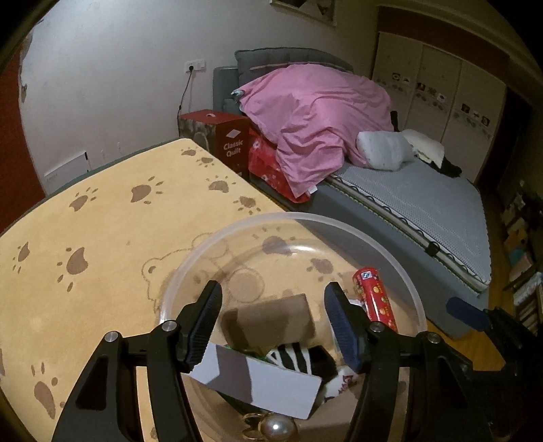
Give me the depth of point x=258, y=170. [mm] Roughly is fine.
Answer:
Around 1381mm
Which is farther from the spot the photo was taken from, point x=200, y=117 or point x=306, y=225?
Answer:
Point x=200, y=117
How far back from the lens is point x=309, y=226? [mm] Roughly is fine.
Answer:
Around 226mm
